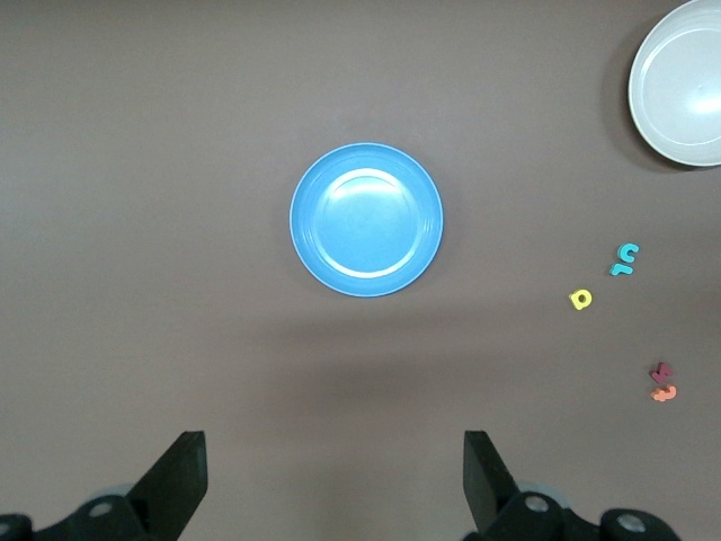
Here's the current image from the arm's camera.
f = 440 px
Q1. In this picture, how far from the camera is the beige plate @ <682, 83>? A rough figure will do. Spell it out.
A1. Five hundred forty-eight millimetres.

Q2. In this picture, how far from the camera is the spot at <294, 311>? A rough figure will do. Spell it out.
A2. Six hundred eight millimetres.

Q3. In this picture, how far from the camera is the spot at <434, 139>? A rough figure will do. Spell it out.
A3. Five hundred seventy-one millimetres.

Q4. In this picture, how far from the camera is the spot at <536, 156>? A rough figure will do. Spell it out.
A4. Five hundred sixty-nine millimetres.

